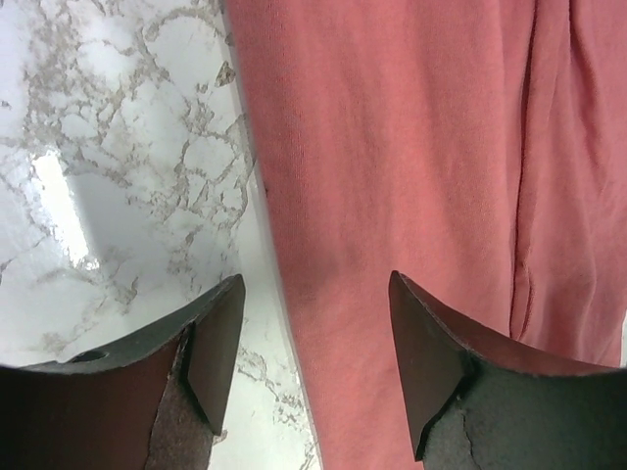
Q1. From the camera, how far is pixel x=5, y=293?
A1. 12.1 centimetres

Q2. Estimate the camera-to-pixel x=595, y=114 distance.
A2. 20.4 centimetres

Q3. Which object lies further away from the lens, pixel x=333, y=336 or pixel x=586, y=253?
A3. pixel x=586, y=253

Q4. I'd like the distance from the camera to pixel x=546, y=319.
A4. 23.7 centimetres

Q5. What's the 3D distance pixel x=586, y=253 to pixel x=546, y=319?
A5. 4.7 centimetres

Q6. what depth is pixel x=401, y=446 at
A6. 21.1 centimetres

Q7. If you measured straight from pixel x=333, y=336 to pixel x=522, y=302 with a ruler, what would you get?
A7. 12.2 centimetres

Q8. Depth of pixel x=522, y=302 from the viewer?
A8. 22.2 centimetres

